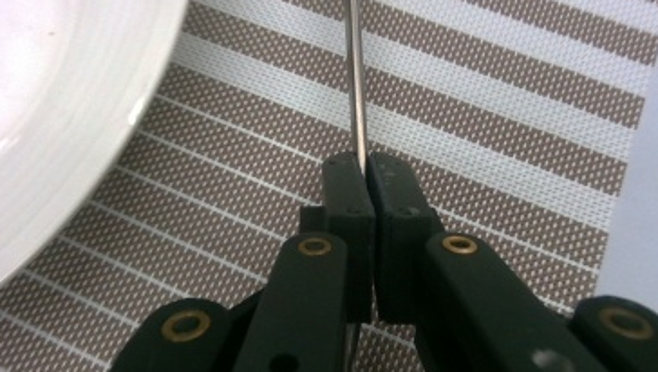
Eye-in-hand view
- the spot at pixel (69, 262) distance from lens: 115mm.
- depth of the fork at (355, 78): 121mm.
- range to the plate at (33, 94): 117mm.
